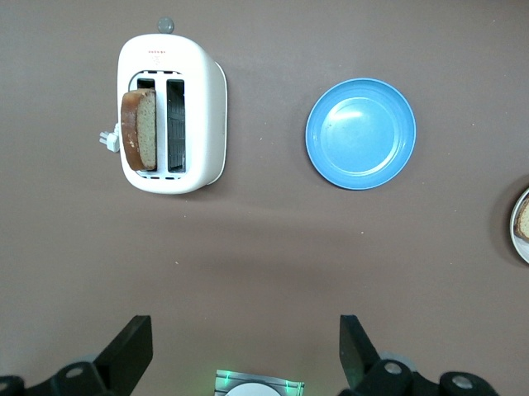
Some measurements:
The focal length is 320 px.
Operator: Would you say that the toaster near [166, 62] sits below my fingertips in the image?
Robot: no
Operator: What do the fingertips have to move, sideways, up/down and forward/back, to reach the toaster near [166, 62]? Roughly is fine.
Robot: left 13 cm, up 23 cm and forward 29 cm
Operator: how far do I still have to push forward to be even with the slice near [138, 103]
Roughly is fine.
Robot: 24 cm
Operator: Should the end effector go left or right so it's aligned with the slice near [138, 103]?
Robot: left
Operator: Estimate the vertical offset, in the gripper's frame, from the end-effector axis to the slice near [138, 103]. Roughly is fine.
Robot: up 16 cm
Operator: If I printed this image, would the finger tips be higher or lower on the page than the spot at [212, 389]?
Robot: higher
